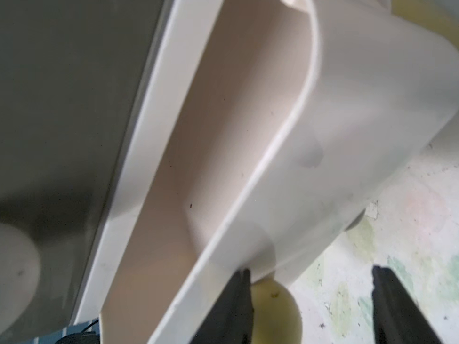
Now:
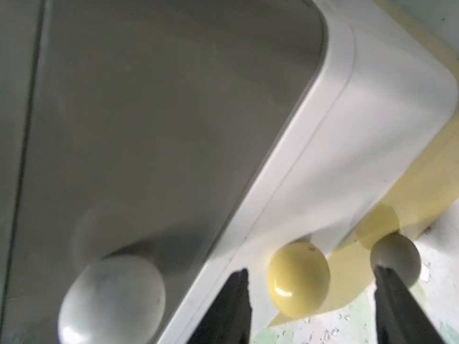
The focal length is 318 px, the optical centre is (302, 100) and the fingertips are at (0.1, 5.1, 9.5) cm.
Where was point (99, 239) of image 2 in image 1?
out of view
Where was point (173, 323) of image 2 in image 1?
[89, 288]
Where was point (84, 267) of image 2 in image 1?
out of view
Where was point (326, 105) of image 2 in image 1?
[213, 7]
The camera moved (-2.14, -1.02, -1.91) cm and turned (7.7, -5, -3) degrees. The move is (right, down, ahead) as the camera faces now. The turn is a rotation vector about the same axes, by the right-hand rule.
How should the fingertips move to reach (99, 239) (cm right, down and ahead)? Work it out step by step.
In image 1: out of view, so can't triangulate
Depth: about 9.3 cm
Right of the camera: about -5.9 cm
Down from the camera: about 3.8 cm
From the fingertips = (right, down, depth) - fingertips = (-5.9, 3.8, 9.3) - (0.1, 5.1, 9.5) = (-6.0, -1.3, -0.2) cm
Between the fingers? no
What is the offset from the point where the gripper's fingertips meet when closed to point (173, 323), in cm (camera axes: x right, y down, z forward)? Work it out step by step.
In image 1: (89, 288)
Lens distortion: small
With the camera's turn undone = (89, 288) rotated by (-7.7, 5, 3) degrees = (100, 326)
Disparity in x = 100 - 173 = -73 px
Pixels from centre = 100 - 302 = -202 px
Depth = (focal length * move right - pixels from centre * move ahead) / disparity = (318 * (-2.14) - (-202) * (-1.91)) / (-73) = (-680.52 - 385.82) / (-73) = -1066.34 / (-73) = 14.6 cm
Right of the camera: about -6.0 cm
Down from the camera: about 9.5 cm
From the fingertips = (right, down, depth) - fingertips = (-6.0, 9.5, 14.6) - (0.1, 5.1, 9.5) = (-6.1, 4.4, 5.1) cm
Between the fingers? no
